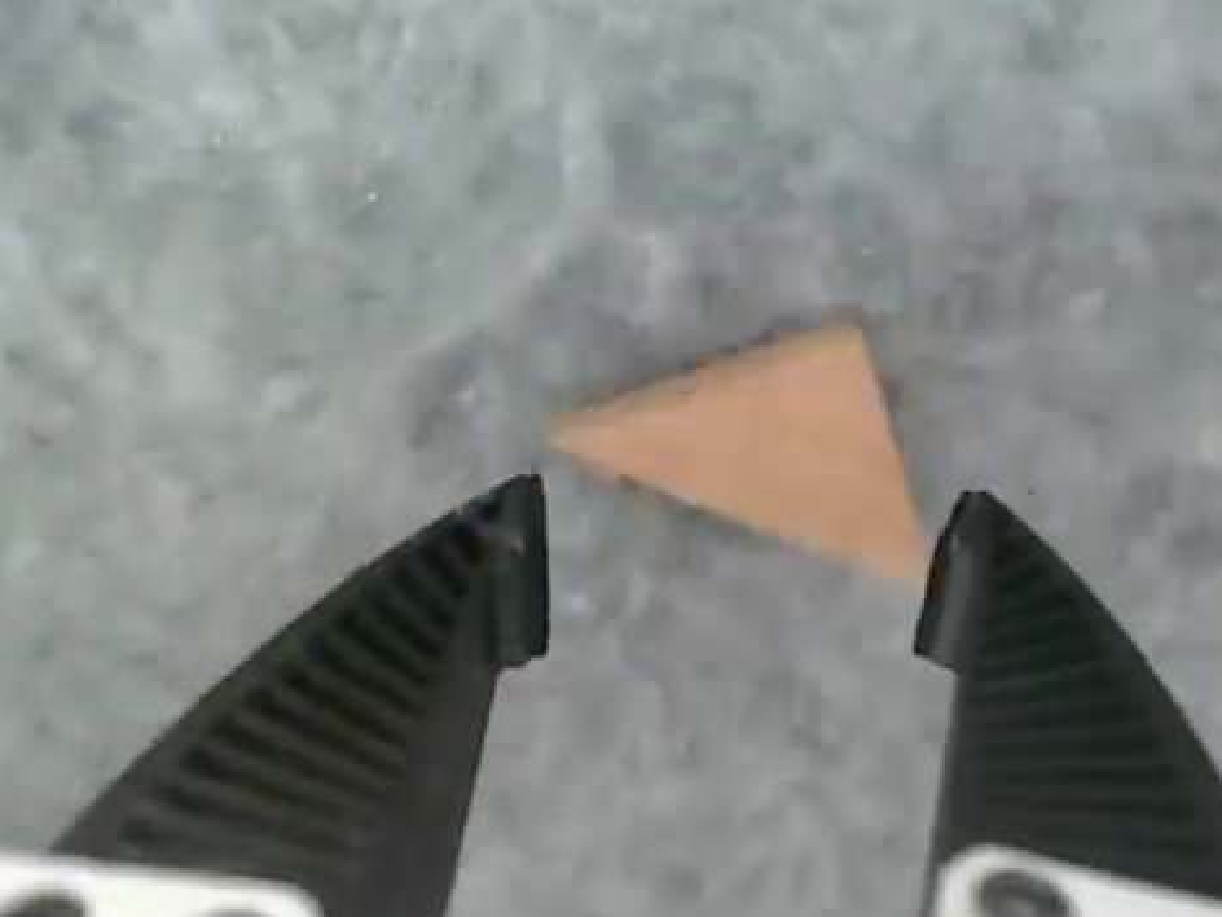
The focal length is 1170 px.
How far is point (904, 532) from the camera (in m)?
0.132
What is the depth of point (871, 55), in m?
0.120
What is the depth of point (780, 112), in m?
0.122
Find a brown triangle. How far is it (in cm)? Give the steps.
Location: (783, 436)
Edges: (731, 520), (797, 337)
Apparent size = √((797 - 731)² + (520 - 337)²) = 195 px
Real size ≈ 2.2 cm
Distance from the camera = focal length · real size / apparent size = 1170 · 2.2 / 195 = 13.2 cm
